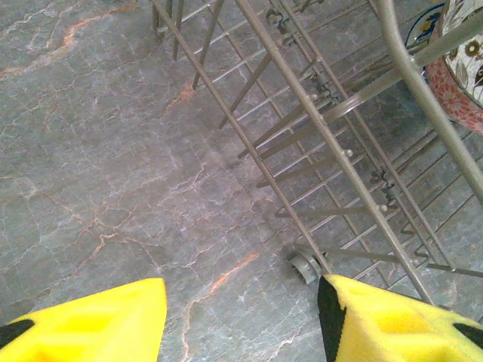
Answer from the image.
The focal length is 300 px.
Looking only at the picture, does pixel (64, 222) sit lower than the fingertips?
No.
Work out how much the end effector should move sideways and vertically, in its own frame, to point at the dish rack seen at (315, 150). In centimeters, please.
7.7 cm right, then 3.4 cm down.
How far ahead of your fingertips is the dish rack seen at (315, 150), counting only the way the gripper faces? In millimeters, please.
About 226 mm.
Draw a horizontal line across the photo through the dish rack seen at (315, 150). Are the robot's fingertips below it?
Yes.
